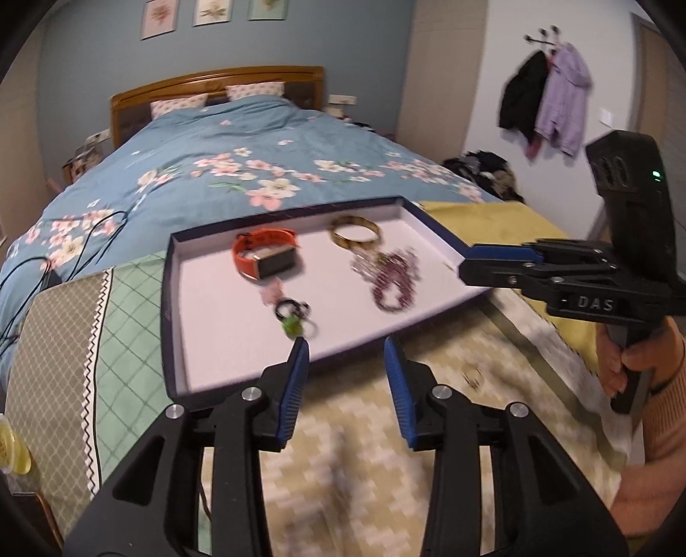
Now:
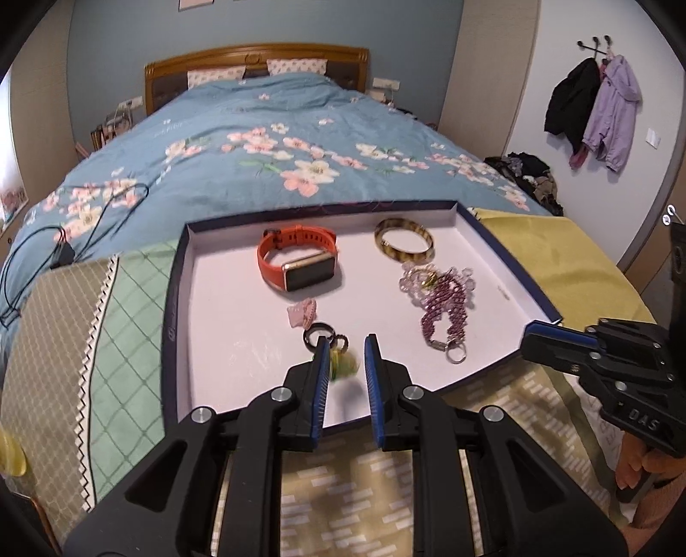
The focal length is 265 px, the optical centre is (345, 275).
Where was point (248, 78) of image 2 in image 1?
[209, 105]
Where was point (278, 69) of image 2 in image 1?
[238, 94]
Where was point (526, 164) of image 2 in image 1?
[483, 161]
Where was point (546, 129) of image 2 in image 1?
[499, 125]
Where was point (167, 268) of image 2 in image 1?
[157, 272]
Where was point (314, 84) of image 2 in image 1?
[273, 106]
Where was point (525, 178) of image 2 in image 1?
[483, 174]
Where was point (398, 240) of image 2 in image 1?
[350, 233]
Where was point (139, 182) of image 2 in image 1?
[118, 210]
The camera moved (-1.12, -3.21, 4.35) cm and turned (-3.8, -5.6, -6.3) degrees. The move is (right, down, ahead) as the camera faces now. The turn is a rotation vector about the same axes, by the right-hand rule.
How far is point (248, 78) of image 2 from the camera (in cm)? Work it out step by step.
Same point in image 1: (209, 105)
Lens distortion: too large to triangulate
Estimated depth ≈ 143.2 cm
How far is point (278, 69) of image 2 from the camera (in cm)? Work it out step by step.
Same point in image 1: (238, 94)
Lens distortion: too large to triangulate
Estimated depth ≈ 141.7 cm
